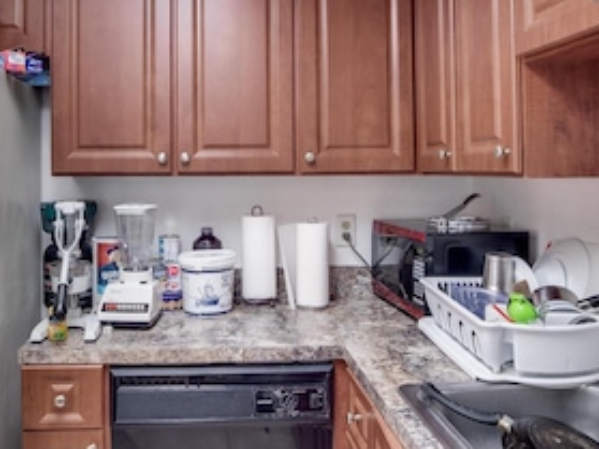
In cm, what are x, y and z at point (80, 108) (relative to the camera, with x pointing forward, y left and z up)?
(183, 74, 39)

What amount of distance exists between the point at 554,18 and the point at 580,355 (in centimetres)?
75

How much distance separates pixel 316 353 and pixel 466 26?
40.5 inches

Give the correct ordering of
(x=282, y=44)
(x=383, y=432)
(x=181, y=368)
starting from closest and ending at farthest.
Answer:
(x=383, y=432) → (x=181, y=368) → (x=282, y=44)

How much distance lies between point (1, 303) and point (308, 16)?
1.34 metres

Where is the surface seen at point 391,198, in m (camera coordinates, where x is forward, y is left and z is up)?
(2.32, -0.36, 0.11)

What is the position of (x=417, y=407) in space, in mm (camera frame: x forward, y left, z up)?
(1231, -234, -366)

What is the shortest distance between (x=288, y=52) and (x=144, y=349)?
3.54 feet

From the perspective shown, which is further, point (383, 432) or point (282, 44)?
point (282, 44)

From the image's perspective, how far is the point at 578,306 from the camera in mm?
1420

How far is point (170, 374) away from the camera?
1600 mm

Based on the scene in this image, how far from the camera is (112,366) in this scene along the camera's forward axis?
1.59m

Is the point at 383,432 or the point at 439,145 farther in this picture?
the point at 439,145

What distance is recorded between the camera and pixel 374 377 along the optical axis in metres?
1.39

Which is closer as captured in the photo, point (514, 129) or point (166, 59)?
point (514, 129)

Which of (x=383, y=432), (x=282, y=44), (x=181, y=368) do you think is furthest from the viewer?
(x=282, y=44)

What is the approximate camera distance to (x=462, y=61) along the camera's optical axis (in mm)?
1683

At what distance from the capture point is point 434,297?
5.52 ft

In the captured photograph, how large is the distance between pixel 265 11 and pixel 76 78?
2.25 ft

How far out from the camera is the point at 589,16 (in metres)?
1.12

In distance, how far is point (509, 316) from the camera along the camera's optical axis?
1353mm

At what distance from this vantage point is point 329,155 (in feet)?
6.58

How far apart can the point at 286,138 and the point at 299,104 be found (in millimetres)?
128
